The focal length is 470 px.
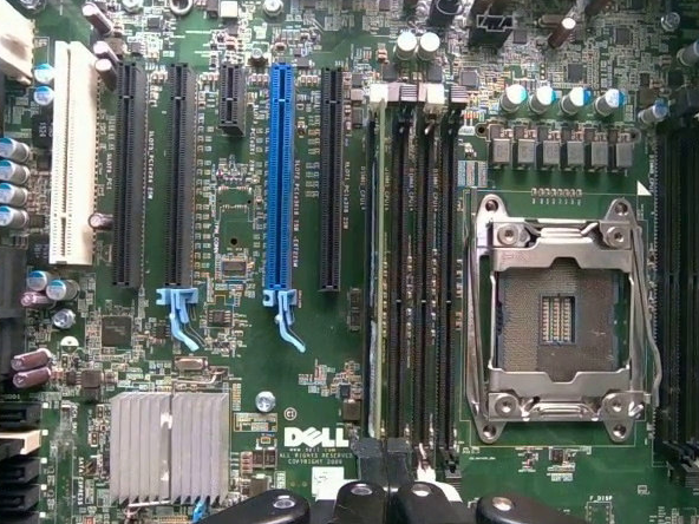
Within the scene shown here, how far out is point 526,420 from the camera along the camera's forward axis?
0.19 metres

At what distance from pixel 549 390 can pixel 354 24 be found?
0.17 m

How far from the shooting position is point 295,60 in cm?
19.8

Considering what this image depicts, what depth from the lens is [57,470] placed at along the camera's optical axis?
18.9cm

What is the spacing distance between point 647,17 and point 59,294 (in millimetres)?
273

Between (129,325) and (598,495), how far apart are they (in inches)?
8.26

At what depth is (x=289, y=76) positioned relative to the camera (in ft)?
0.62

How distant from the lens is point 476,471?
191 millimetres

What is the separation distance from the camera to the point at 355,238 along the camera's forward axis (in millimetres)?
195

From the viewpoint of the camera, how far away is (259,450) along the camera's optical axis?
0.19 meters

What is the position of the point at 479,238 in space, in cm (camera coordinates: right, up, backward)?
(5.5, 1.0, -19.4)

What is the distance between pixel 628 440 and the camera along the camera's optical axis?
0.19 meters

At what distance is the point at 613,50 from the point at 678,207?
0.07 metres

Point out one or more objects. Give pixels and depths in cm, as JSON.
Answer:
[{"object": "empty processor socket", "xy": [557, 310], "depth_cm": 19.2}]

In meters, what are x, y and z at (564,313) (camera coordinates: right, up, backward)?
(0.091, -0.022, -0.192)
